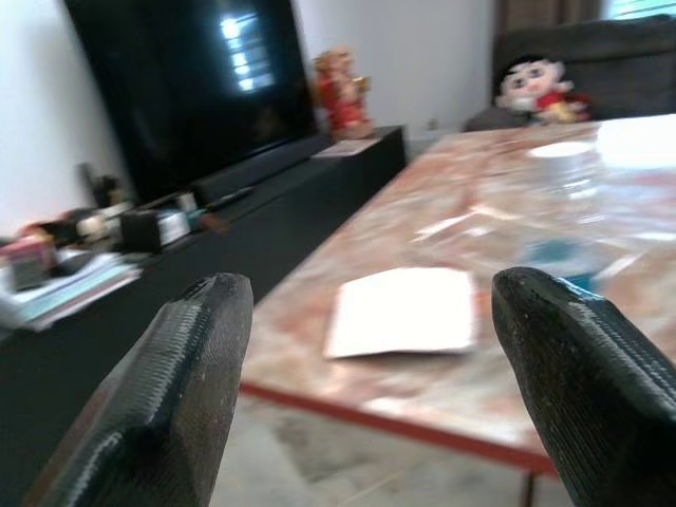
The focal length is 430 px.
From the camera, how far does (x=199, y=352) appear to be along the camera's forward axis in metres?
0.066

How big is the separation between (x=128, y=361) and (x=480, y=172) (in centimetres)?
72.3

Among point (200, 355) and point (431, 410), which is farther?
point (431, 410)

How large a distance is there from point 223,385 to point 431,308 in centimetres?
28.3

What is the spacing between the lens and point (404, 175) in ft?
2.559

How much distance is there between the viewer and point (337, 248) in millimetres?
530

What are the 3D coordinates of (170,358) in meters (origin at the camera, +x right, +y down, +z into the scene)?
(-0.024, 0.015, 0.063)

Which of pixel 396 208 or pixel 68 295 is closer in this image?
pixel 396 208

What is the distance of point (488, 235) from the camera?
479 mm

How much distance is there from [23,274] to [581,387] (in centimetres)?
105.5

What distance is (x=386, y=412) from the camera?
278 mm

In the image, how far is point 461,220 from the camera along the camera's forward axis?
50.8 cm

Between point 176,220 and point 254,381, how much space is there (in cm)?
92.5

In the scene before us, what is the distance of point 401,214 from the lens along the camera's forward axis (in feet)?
1.948

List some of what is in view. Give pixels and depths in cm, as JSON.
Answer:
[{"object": "paper", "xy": [407, 308], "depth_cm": 35.1}]

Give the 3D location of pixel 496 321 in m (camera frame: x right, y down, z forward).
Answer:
(0.039, 0.017, 0.104)

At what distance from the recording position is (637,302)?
1.088 ft
